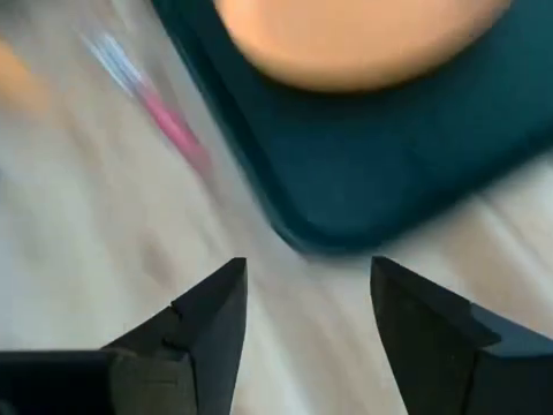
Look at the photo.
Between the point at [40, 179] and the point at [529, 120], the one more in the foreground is the point at [529, 120].
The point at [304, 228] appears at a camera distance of 11.7 inches.
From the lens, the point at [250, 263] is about 12.0 inches away.
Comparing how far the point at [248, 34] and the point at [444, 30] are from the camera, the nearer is the point at [444, 30].
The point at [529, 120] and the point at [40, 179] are 19.1 inches apart.
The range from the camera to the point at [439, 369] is 2.7 inches.
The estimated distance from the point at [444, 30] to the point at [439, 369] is 11.8 inches.
